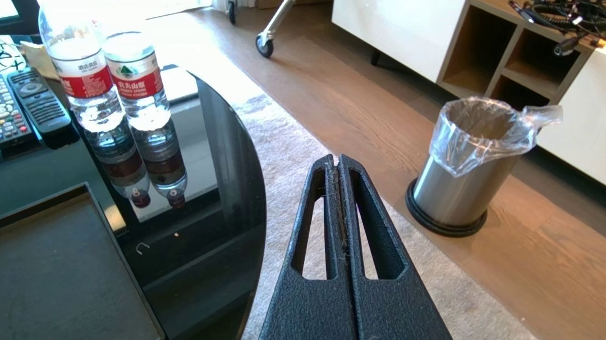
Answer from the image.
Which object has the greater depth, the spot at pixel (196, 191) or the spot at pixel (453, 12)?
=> The spot at pixel (453, 12)
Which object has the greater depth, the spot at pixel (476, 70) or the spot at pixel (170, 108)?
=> The spot at pixel (476, 70)
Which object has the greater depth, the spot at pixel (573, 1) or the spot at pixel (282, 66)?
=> The spot at pixel (282, 66)
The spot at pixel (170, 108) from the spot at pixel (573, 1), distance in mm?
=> ~1156 millimetres
